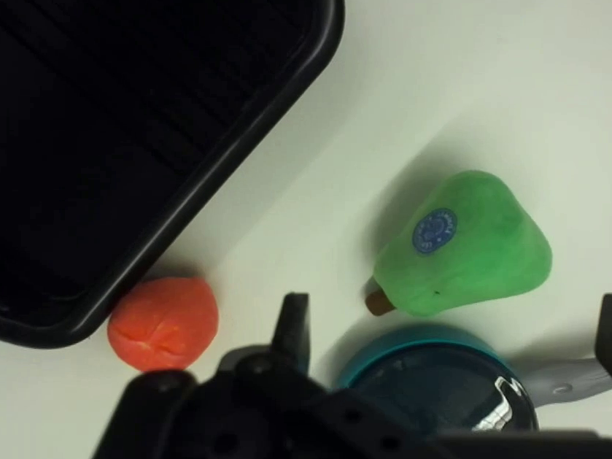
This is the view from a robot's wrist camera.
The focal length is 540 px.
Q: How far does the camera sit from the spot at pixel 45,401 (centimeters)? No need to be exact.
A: 32 cm
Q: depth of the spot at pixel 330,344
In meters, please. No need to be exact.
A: 0.31 m
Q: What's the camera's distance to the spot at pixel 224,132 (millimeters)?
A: 257 mm
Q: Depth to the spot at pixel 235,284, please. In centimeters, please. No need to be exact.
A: 30 cm
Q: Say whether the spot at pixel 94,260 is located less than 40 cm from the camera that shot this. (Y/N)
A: Y
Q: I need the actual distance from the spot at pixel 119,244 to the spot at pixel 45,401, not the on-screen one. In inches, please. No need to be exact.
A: 4 in
